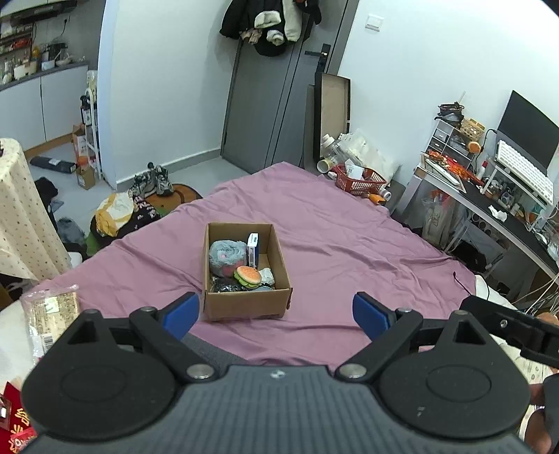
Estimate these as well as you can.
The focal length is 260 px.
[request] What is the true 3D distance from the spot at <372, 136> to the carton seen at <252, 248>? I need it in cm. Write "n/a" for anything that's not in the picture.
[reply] 106.9 cm.
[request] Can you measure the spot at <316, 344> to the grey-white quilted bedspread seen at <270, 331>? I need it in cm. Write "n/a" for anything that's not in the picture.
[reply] n/a
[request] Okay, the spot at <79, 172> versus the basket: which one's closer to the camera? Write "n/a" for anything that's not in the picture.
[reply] The basket.
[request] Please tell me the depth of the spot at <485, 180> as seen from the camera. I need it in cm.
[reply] 90.3 cm.
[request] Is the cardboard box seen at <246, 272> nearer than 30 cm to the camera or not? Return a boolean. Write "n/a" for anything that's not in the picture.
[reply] False
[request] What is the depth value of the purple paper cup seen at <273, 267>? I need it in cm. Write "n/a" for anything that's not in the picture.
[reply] n/a
